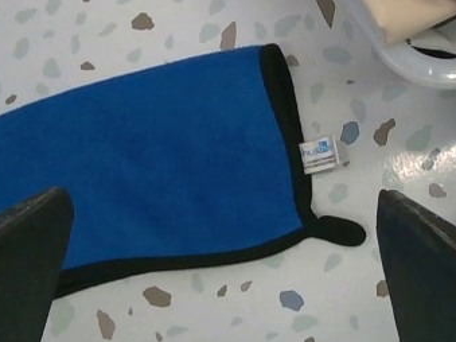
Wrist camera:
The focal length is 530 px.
hand lateral shift for the small white tag at x=318, y=154 - 2.1 inches right
L/R of the blue cloth at x=171, y=155 w.r.t. gripper - left
measured depth of the blue cloth at x=171, y=155 - 14.5 inches
the small white tag at x=318, y=154 depth (from camera) - 13.5 inches
